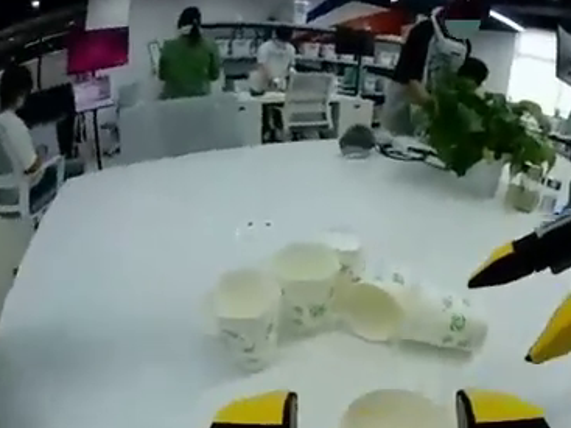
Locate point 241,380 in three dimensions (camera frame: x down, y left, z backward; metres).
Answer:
(0.164, 0.052, -0.303)

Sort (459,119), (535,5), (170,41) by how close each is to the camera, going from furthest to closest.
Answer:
1. (535,5)
2. (170,41)
3. (459,119)

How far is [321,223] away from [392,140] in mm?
789

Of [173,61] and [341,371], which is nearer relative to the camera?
[341,371]

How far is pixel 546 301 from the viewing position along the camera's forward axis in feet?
1.21

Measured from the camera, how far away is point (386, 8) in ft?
16.46

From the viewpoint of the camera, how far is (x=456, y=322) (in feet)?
0.96

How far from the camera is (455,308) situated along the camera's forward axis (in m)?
0.30

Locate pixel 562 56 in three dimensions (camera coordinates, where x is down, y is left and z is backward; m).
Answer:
(-1.075, -1.631, -1.355)

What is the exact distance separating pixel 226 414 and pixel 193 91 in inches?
92.96

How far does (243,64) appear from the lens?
4580mm

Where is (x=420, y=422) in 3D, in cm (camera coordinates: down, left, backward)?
(13.2, -7.8, -16.5)

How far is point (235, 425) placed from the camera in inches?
3.21

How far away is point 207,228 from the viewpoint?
1.977 ft

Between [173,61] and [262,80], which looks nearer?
[173,61]

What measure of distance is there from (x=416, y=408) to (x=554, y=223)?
7.22 inches

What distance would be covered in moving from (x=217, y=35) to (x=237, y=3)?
603 mm

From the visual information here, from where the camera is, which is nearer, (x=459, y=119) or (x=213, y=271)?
(x=213, y=271)

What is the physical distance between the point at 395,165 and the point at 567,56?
1.70 m

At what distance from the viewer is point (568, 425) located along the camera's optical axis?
186 millimetres

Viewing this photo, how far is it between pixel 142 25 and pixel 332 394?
5.02m

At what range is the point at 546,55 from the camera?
147.73 inches

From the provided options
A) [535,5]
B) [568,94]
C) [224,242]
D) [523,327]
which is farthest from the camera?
[568,94]
